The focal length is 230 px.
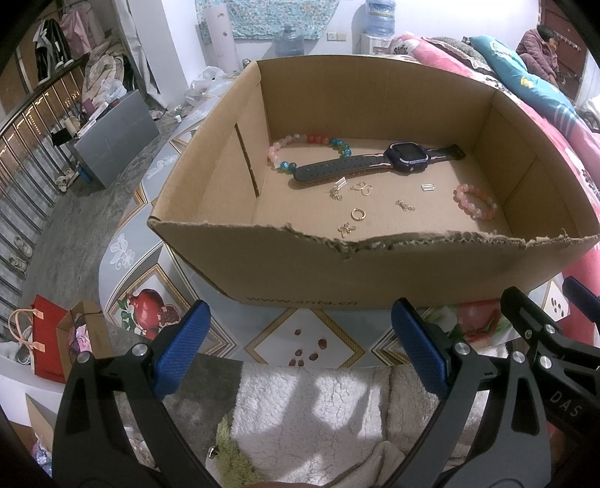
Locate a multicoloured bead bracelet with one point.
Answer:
(300, 145)

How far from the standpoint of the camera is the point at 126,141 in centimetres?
104.6

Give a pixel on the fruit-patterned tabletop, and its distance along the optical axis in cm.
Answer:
(304, 342), 16.3 cm

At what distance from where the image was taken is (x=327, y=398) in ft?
0.49

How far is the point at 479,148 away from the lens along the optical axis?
0.758 feet

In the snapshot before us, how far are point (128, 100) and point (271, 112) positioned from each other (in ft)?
4.62

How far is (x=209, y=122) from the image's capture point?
0.381 ft

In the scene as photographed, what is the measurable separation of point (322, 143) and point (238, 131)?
0.13m

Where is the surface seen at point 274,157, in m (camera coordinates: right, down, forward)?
(-0.030, -0.092, 0.250)

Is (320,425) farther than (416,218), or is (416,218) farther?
(416,218)

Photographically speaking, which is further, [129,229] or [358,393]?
[129,229]

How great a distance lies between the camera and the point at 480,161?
0.23m

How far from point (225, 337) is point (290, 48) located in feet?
7.27

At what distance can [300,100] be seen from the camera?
0.751ft

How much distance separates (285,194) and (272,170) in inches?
1.60

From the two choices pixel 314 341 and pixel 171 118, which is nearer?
pixel 314 341

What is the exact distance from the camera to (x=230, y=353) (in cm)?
16.4

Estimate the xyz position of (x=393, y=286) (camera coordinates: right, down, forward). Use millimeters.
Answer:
(47, 24, 109)

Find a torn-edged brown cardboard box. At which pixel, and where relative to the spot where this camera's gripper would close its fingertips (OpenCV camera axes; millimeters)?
(375, 270), offset (31, -22, -39)

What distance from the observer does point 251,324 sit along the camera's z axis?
0.558ft
